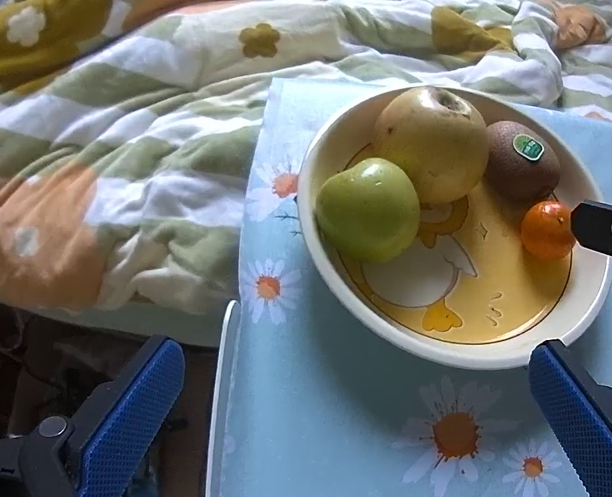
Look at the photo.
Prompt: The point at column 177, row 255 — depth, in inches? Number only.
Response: 17.5

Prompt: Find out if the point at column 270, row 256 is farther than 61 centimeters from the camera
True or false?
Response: False.

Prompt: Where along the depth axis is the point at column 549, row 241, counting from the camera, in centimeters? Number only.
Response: 21.2

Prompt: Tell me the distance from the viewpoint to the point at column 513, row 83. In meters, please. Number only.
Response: 0.502

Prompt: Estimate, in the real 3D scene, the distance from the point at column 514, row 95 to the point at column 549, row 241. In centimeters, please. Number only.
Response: 38.6

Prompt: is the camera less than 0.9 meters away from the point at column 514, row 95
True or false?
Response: True.

